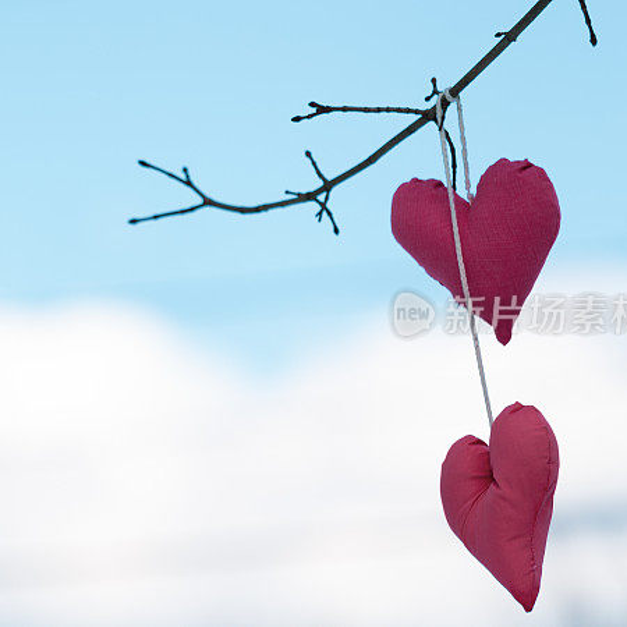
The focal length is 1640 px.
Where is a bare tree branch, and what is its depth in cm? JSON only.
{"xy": [353, 110], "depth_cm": 72.3}
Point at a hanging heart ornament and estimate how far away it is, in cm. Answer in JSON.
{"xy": [484, 237], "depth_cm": 77.2}
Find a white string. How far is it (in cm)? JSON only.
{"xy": [454, 230], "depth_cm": 76.3}
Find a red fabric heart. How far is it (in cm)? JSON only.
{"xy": [503, 498], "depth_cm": 72.4}
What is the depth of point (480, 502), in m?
0.743
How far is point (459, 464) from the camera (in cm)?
75.4
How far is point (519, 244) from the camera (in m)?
0.762
